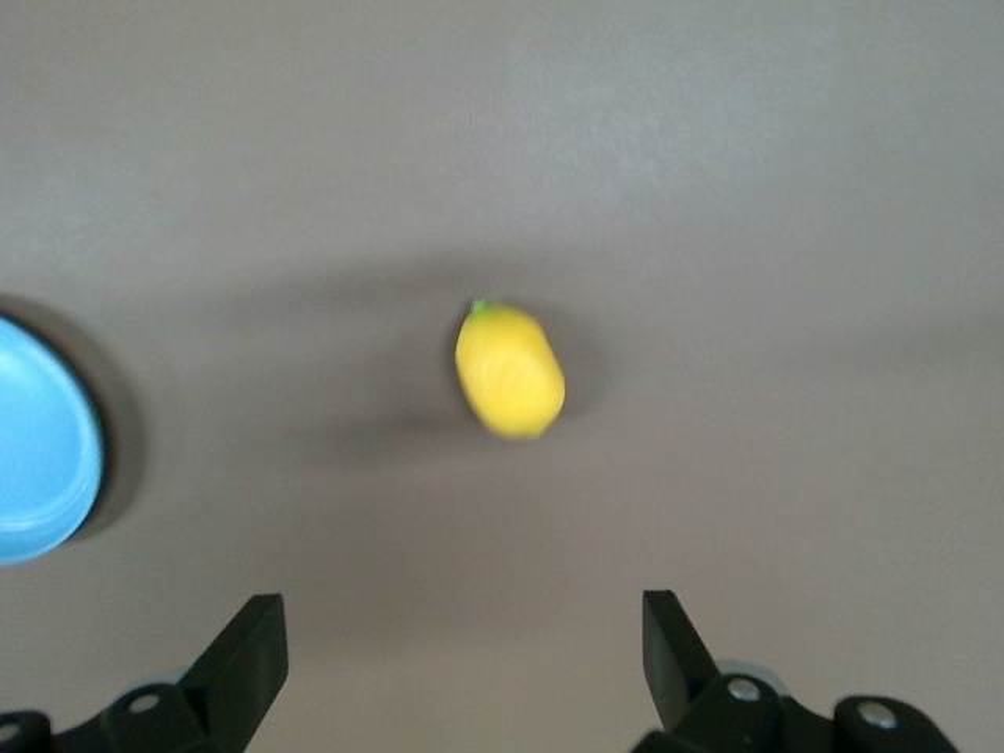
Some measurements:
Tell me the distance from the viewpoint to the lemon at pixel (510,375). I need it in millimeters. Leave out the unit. 365
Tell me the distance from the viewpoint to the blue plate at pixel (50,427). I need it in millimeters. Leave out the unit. 427
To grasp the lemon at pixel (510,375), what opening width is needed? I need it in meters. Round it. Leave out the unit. 0.06
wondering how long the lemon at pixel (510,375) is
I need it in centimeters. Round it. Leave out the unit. 9
